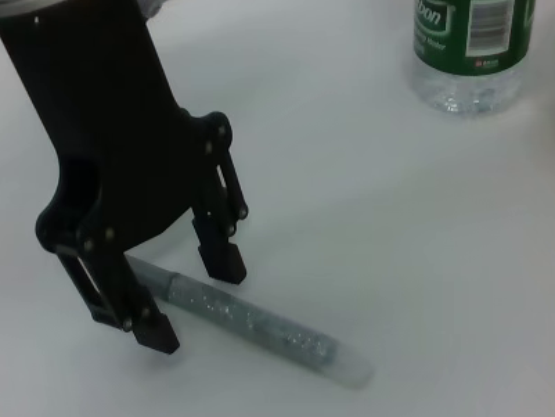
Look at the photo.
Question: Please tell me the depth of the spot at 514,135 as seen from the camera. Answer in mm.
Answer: 437 mm.

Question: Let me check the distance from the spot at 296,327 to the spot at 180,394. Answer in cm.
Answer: Around 5.6 cm, point to point.

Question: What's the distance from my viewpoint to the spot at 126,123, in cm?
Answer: About 27.4 cm.

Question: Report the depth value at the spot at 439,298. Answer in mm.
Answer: Its depth is about 367 mm.

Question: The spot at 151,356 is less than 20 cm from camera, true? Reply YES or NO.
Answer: NO

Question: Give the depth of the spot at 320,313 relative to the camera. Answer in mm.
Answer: The spot at 320,313 sits about 367 mm away.

